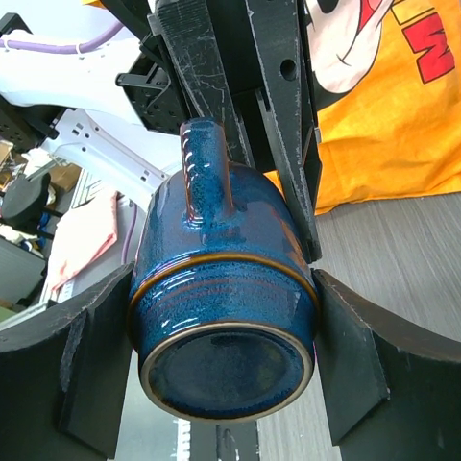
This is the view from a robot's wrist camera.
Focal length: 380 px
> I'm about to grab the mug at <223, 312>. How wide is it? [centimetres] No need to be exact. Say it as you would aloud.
six centimetres
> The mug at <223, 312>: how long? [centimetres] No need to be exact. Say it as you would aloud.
ten centimetres
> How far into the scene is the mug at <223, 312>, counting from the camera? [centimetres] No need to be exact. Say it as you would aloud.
ten centimetres
